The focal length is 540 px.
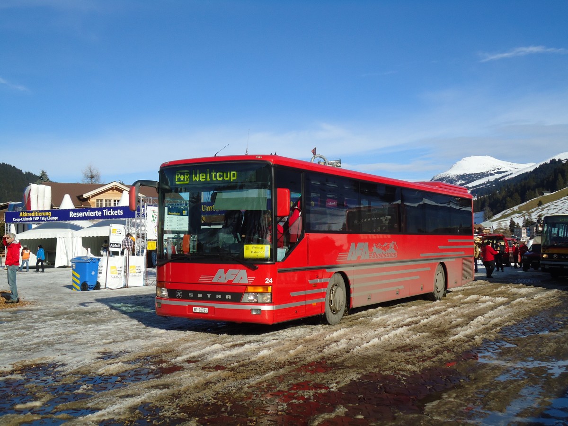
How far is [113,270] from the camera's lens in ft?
65.2

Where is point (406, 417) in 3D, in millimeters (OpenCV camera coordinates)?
(1210, 2025, 5324)

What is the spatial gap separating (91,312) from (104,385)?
742 cm

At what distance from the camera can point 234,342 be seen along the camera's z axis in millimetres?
9188

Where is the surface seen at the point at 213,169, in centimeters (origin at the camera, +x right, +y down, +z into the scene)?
(-127, -79, 969)

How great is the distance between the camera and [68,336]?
10055 mm

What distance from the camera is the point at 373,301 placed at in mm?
12258

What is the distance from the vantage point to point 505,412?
5492 mm

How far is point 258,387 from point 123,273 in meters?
15.1

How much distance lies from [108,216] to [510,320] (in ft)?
97.2

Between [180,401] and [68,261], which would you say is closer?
[180,401]

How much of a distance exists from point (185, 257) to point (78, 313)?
510cm

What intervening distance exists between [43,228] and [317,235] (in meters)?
32.8

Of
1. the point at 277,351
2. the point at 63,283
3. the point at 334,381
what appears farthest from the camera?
the point at 63,283

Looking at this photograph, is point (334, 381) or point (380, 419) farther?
point (334, 381)

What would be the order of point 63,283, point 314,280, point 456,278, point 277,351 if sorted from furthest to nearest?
point 63,283, point 456,278, point 314,280, point 277,351

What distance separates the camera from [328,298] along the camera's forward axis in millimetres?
10789

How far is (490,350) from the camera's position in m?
8.51

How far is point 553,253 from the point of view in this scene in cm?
2434

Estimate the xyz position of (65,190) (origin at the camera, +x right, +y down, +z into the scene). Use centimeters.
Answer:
(-2842, -286, 6988)

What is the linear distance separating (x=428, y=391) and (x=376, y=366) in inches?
48.1

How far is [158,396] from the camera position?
594 centimetres

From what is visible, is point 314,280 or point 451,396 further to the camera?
point 314,280
